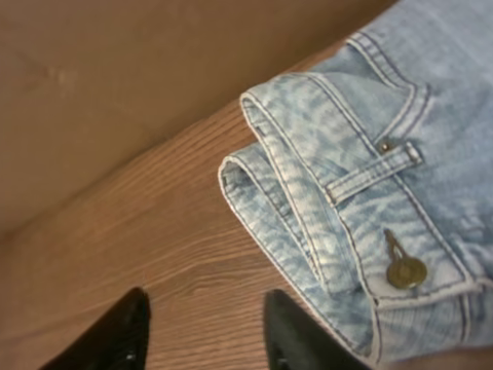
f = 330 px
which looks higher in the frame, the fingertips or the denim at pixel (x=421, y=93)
The denim at pixel (x=421, y=93)

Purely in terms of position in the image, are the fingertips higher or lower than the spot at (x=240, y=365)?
Higher

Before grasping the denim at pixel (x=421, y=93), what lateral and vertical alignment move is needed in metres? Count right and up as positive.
0.117, 0.041

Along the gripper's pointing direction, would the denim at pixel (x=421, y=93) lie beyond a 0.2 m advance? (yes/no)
No

